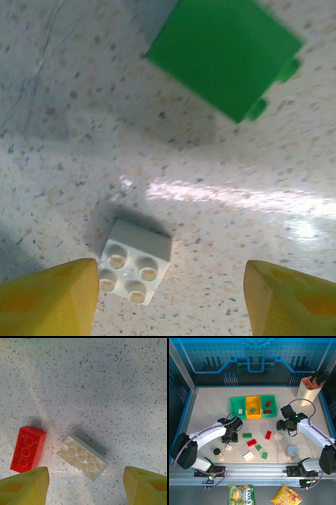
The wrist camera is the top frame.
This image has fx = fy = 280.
In this image, the depth of the small square cream-white four-stud brick near (134, 263) is roughly 13 centimetres.
Width-wise, the small square cream-white four-stud brick near (134, 263) comes in at 3 centimetres.
